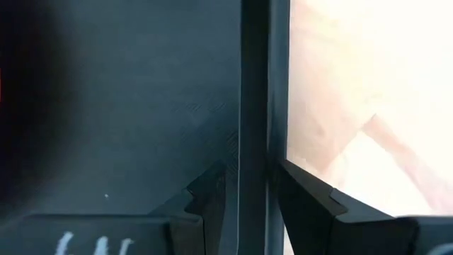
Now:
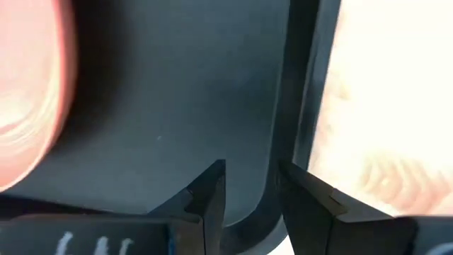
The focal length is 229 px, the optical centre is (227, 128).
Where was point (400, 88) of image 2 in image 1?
out of view
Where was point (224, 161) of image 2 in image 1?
on the gripper
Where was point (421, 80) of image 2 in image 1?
out of view
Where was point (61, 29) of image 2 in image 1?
out of view
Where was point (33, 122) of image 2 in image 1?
out of view
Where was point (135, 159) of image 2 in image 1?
out of view
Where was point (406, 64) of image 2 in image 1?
out of view
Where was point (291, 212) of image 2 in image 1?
on the gripper
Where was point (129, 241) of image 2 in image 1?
on the gripper
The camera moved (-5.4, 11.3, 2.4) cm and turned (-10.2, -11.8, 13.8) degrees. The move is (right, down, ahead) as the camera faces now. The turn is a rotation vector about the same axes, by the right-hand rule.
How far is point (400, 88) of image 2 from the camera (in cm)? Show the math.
Same point in image 1: out of view, so can't triangulate
Depth by eye: about 13.1 cm
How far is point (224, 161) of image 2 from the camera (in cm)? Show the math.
Same point in image 1: it moves with the camera, so can't triangulate
Depth by eye: about 10.1 cm
